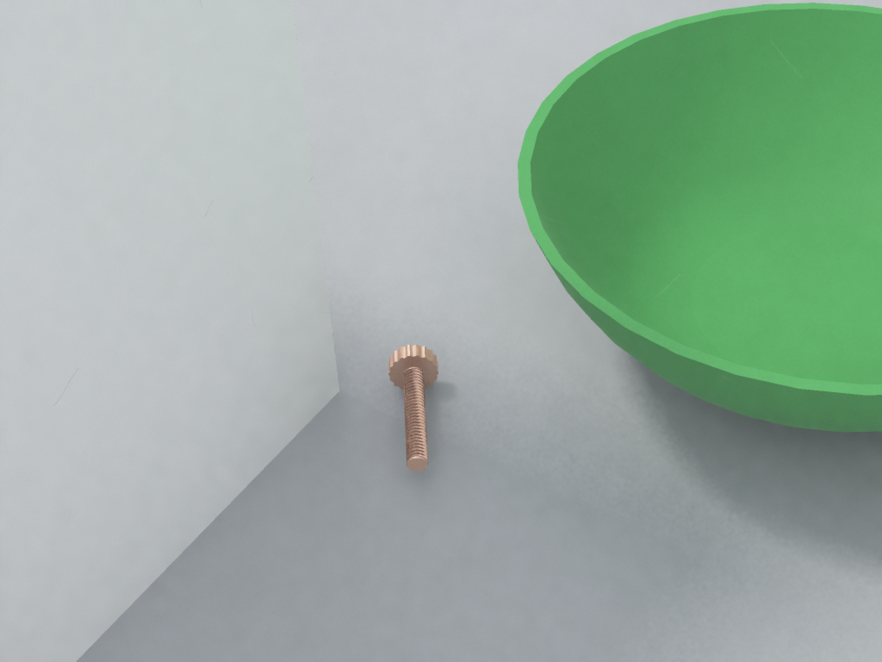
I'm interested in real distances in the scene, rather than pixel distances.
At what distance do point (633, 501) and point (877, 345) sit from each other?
0.076m

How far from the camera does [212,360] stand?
33.7 cm

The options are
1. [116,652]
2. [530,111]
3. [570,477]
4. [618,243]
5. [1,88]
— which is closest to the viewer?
[1,88]

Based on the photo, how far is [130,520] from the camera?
0.332 metres

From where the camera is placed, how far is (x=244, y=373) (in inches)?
13.77

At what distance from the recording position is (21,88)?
26.2 cm

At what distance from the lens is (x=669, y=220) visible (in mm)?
418

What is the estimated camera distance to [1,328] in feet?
0.911

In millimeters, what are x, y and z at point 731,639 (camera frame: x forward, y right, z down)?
(330, 60, 64)

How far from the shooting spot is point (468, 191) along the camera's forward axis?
0.445m

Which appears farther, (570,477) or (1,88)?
(570,477)

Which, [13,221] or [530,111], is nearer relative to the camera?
[13,221]

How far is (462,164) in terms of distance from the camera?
45.5cm

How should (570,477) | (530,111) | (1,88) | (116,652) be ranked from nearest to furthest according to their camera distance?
1. (1,88)
2. (116,652)
3. (570,477)
4. (530,111)

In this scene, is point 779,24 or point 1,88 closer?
point 1,88

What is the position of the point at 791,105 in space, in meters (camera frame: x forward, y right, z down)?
(0.430, 0.094, -0.060)

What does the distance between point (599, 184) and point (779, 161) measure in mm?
56

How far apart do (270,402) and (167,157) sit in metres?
0.081

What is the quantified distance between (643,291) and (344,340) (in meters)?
0.076

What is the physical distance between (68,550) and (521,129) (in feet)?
0.671

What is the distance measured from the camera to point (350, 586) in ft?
1.132

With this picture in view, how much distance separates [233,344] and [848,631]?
142 millimetres

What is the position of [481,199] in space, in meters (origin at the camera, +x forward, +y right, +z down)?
(0.442, 0.011, -0.036)
